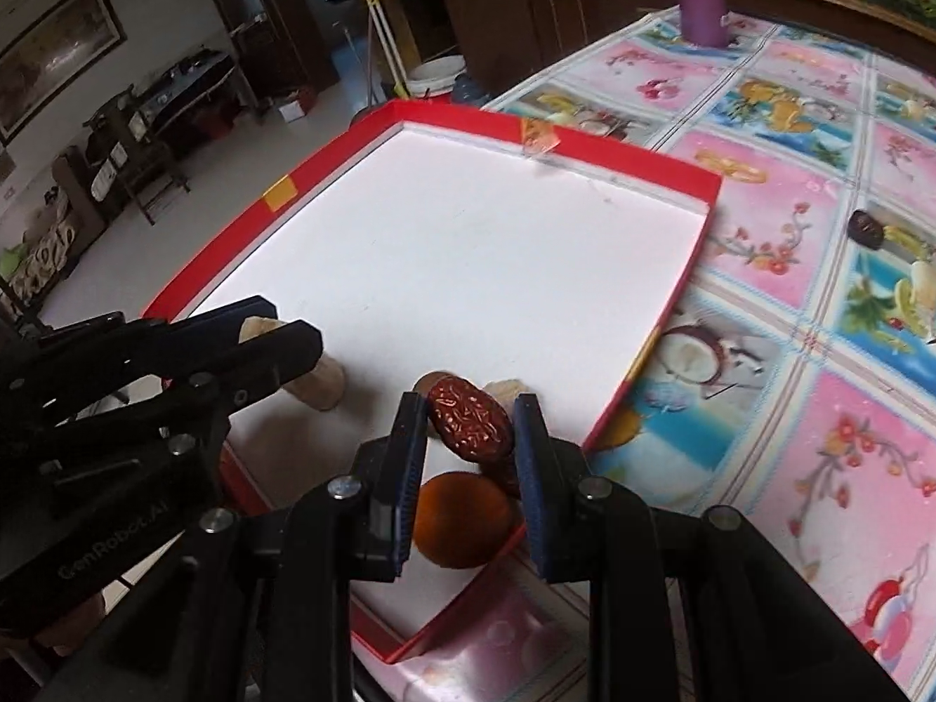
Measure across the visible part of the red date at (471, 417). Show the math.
Actual size: about 1.9 cm
Edges: (445, 444), (492, 397)
Apparent size = sqrt((492 - 445)^2 + (444 - 397)^2) = 66 px
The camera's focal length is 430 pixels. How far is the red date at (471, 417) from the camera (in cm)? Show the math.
Distance from the camera = focal length * actual size / apparent size = 430 * 1.9 / 66 = 12.4 cm
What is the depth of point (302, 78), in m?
3.158
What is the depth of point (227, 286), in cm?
26.5
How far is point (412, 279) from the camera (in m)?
0.228
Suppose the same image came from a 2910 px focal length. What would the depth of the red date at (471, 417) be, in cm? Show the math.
Distance from the camera = focal length * actual size / apparent size = 2910 * 1.9 / 66 = 83.8 cm
